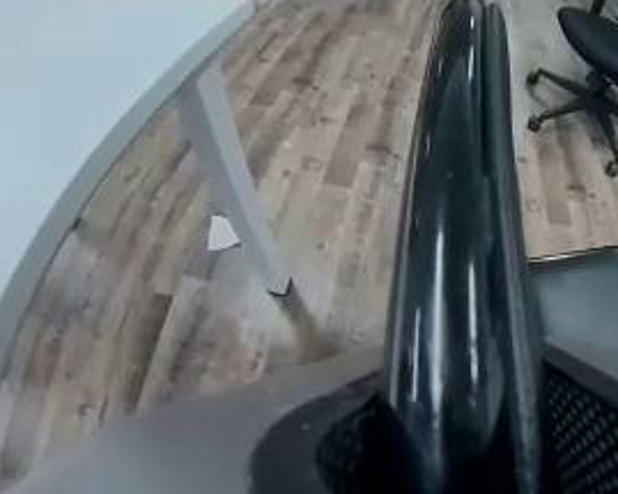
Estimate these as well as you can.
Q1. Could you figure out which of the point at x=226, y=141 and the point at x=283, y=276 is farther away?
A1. the point at x=283, y=276

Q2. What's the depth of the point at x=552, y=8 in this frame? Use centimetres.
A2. 184.8 centimeters

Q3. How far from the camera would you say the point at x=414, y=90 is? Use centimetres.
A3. 139.3 centimeters

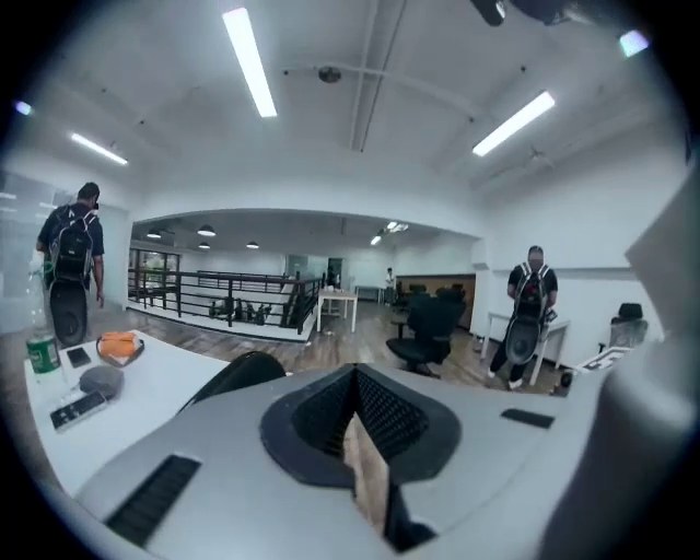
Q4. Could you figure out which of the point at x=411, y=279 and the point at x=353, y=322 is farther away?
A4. the point at x=411, y=279

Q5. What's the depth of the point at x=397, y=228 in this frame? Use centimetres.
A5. 509.0 centimeters

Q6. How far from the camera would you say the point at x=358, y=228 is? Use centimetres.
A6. 540.4 centimeters

